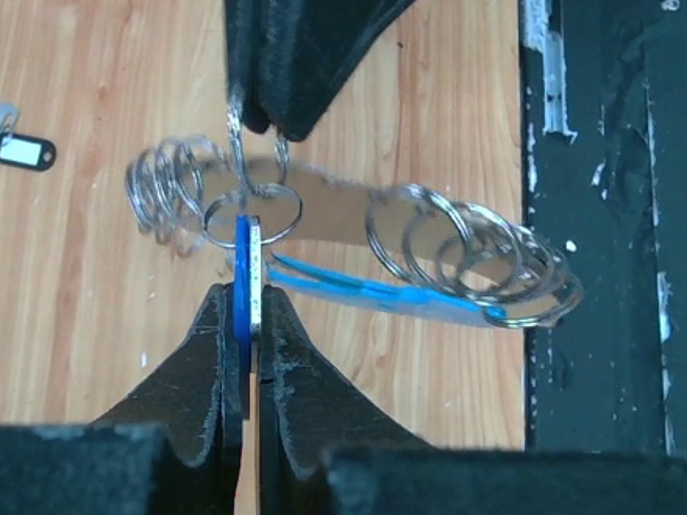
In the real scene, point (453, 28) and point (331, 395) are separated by 36 cm, point to point.
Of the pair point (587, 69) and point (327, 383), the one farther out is point (587, 69).
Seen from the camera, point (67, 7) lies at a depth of 44 cm.
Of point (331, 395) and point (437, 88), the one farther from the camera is point (437, 88).
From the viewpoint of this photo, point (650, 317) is 37 cm away.
